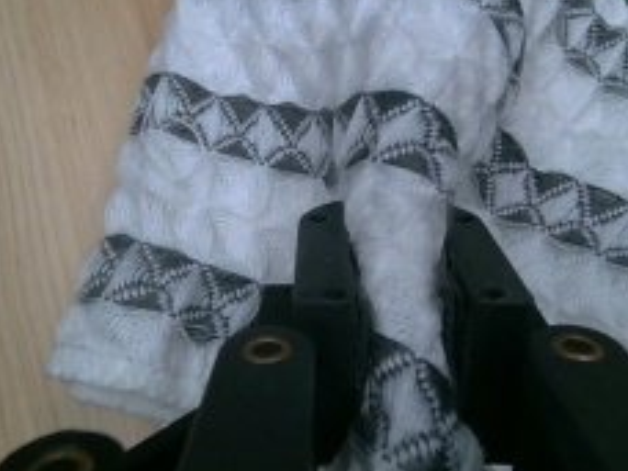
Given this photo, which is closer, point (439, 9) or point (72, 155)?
point (439, 9)

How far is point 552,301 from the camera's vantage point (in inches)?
4.13

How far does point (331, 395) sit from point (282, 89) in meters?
0.069

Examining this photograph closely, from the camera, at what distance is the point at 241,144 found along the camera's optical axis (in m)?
0.119

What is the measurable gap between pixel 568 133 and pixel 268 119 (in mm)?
61

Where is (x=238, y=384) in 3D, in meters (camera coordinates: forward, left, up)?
(0.063, 0.008, -0.015)

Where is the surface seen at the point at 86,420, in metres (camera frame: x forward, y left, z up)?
(0.098, 0.036, -0.029)

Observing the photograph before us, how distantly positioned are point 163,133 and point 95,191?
0.026 meters

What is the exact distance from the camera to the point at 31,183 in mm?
136

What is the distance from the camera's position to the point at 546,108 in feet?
0.403

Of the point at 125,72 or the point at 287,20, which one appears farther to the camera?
the point at 125,72

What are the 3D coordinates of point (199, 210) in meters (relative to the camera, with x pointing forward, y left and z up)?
(0.113, 0.021, 0.005)

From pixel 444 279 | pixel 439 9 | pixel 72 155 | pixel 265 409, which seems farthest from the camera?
pixel 72 155

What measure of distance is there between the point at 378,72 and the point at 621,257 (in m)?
0.054

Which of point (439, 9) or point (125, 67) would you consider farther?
point (125, 67)

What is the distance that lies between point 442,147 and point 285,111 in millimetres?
38

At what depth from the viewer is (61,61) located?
0.484 ft

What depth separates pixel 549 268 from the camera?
10.7cm

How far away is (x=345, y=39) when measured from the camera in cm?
11.5

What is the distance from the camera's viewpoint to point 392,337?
3.18 inches

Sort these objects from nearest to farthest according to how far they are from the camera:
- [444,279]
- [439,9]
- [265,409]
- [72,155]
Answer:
[265,409], [444,279], [439,9], [72,155]

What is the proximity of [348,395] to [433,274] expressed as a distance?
0.074 ft

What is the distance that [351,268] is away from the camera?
81 millimetres
